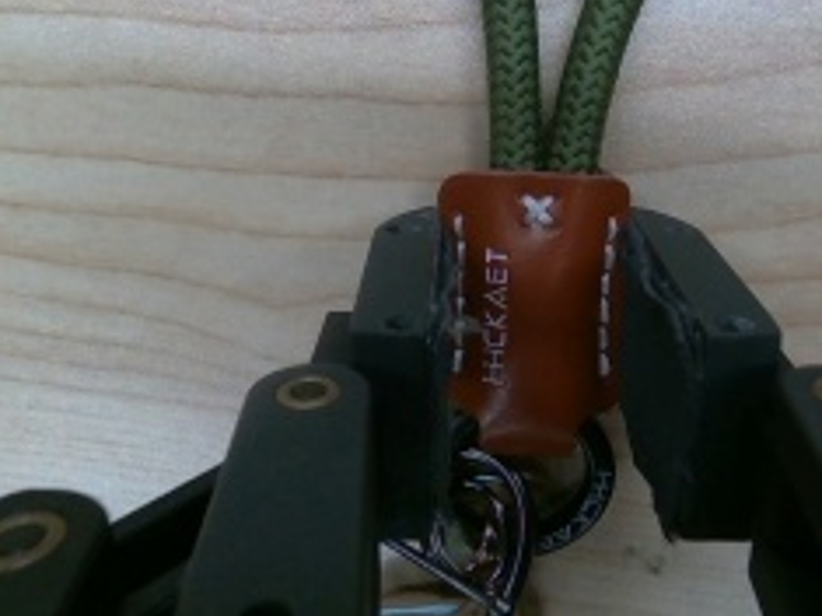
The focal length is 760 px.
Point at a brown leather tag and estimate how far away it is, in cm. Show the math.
Location: (536, 222)
Edges: (533, 173), (533, 456)
Apparent span = 456 - 173 = 283 px
Physical span ~ 3.2 cm
Distance from the camera = focal length * physical span / apparent span = 760 * 3.2 / 283 = 8.6 cm
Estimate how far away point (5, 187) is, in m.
0.108
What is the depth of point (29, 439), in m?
0.115
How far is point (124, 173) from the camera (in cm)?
10.8
